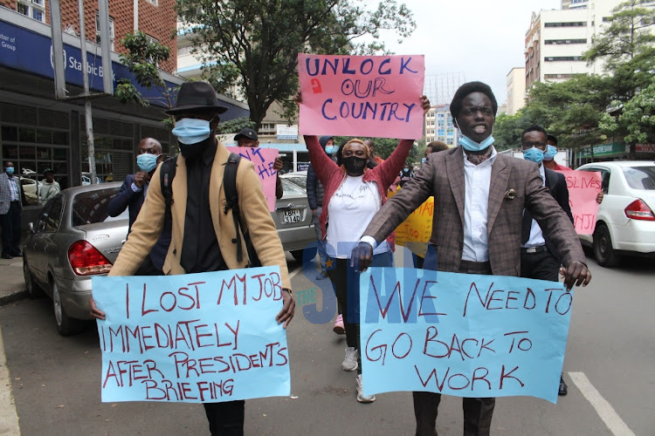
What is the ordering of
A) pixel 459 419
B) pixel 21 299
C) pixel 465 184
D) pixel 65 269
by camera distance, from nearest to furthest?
pixel 465 184, pixel 459 419, pixel 65 269, pixel 21 299

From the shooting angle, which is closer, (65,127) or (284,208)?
(284,208)

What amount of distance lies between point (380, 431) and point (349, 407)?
0.38 meters

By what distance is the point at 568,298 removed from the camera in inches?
90.4

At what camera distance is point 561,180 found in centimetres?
365

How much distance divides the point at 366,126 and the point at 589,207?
12.3ft

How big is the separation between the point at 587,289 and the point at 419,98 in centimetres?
456

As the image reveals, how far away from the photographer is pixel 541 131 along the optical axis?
164 inches

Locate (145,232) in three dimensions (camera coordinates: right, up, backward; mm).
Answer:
(-904, -72, -2555)

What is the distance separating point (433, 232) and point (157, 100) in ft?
39.0

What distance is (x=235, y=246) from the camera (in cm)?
244

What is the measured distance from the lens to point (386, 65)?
147 inches

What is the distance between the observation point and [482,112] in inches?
96.2

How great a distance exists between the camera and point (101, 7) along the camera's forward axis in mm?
8102

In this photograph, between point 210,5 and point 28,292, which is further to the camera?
point 210,5

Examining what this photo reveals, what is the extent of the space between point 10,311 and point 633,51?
3278 centimetres

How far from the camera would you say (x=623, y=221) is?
7789mm

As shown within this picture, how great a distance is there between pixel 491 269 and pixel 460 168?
1.64ft

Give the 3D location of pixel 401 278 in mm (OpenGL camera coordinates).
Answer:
(345, -284, -2406)

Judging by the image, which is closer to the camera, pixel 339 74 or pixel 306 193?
pixel 339 74

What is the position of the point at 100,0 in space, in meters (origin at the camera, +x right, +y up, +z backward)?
(-3.55, 3.42, -8.07)

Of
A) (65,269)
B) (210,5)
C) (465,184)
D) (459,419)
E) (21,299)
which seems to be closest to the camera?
(465,184)

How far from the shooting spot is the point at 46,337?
528 cm
